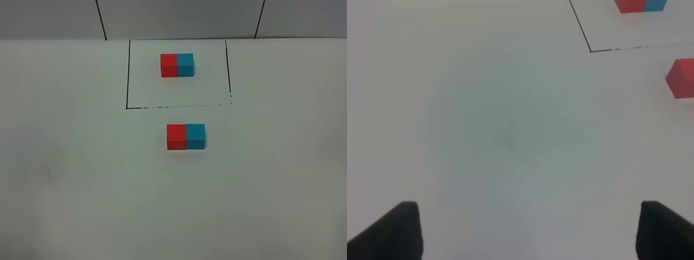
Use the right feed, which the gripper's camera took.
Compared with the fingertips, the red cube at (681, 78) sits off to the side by 21.5 centimeters right.
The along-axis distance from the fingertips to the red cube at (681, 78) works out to 34.3 centimeters.
